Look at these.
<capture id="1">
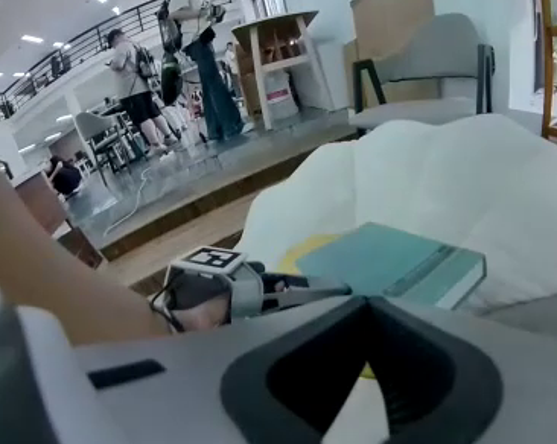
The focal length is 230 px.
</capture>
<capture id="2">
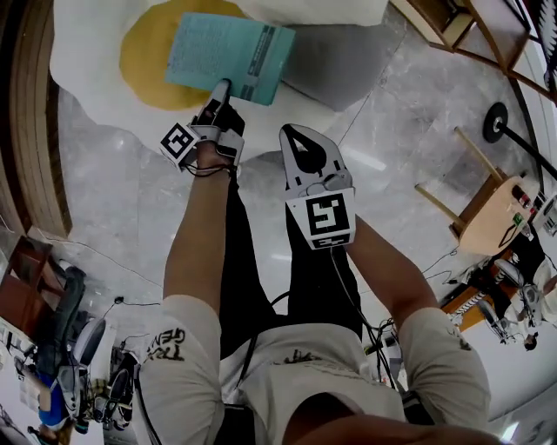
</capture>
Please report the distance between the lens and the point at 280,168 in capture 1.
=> ~4.4 feet
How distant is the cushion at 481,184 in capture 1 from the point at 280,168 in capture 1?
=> ~3.7 feet
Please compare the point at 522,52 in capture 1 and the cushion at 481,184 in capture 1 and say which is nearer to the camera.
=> The cushion at 481,184 in capture 1
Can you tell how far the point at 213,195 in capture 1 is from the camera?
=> ~4.4 feet
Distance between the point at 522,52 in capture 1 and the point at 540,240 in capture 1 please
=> ~2.6 feet
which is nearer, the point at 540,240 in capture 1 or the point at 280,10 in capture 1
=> The point at 540,240 in capture 1
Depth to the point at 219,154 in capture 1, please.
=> ~5.2 feet
